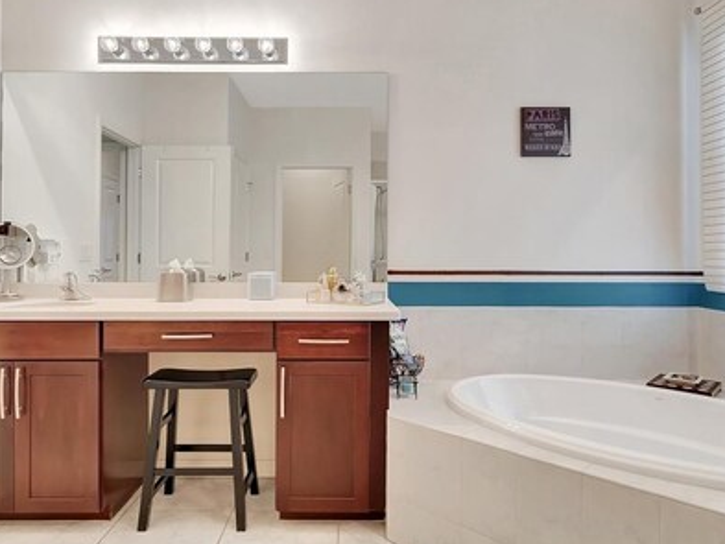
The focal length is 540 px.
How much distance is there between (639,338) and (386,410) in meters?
1.40

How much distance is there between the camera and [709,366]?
2.61 meters

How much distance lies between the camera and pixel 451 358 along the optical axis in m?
2.67

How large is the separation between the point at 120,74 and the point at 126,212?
0.68m

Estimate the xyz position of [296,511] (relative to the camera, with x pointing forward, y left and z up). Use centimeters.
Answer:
(213, 26, -93)

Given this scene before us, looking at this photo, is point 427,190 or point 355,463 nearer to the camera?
point 355,463

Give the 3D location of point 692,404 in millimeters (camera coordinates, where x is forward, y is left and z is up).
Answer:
(2257, -1335, -534)

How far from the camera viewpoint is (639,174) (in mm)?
2659

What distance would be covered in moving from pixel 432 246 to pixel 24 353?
5.91ft

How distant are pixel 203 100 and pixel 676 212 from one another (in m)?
2.37

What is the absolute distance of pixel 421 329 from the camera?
8.73 feet

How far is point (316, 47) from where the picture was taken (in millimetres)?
2581

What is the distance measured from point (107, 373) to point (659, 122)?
2753 millimetres

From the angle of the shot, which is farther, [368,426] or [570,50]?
[570,50]

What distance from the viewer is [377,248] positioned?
8.53ft

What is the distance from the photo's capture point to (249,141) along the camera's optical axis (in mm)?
2555

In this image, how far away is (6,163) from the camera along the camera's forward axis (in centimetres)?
255

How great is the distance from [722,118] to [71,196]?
10.1 feet

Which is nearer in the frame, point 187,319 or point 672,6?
point 187,319

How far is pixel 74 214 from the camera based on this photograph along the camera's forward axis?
101 inches

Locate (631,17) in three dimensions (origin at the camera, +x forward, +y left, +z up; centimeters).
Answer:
(261, -131, 124)
